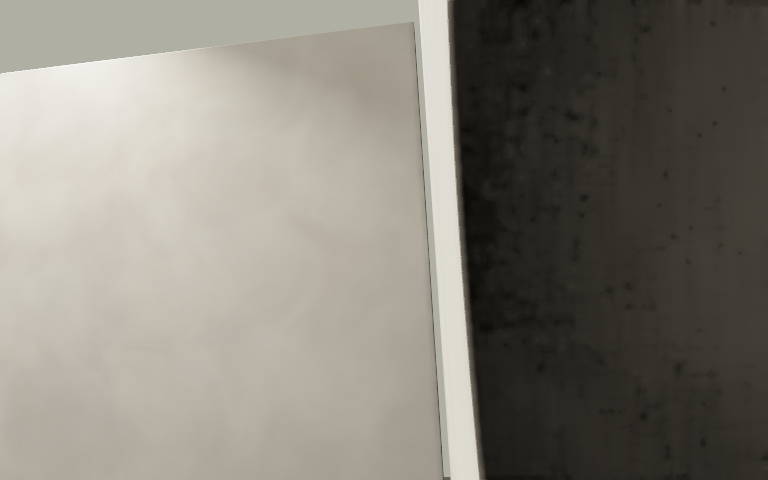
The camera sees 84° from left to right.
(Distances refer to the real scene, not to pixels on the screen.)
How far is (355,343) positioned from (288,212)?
1.592 ft

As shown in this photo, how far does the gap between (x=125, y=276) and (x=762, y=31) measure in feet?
5.593

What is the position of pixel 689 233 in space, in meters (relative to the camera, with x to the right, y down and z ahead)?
(0.074, -0.002, 0.103)

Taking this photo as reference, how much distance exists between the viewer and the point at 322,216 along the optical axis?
4.654ft

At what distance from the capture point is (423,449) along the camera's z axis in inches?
50.29

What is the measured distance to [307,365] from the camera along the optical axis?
1355mm

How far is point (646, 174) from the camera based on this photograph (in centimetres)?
12.2

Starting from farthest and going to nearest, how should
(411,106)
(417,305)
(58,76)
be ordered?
1. (58,76)
2. (411,106)
3. (417,305)

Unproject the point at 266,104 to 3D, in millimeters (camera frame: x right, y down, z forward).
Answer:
(-412, -475, 1502)

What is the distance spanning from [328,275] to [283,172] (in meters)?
0.388

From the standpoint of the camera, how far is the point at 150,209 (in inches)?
59.07

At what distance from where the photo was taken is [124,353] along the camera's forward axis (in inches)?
56.59

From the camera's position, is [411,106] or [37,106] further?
[37,106]

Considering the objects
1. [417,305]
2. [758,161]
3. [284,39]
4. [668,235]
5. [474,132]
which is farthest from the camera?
[284,39]

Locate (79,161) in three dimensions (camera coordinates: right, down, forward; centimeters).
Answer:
(-111.2, -28.7, 156.3)

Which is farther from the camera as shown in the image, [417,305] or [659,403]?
[417,305]

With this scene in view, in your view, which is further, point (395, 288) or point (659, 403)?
point (395, 288)

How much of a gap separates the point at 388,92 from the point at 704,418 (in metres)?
1.455

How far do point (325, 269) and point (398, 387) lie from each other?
1.424ft

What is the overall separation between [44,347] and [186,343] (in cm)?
52.3

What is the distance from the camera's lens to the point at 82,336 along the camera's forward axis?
1465 mm

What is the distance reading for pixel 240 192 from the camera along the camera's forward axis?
1467mm

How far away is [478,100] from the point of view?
0.491 m
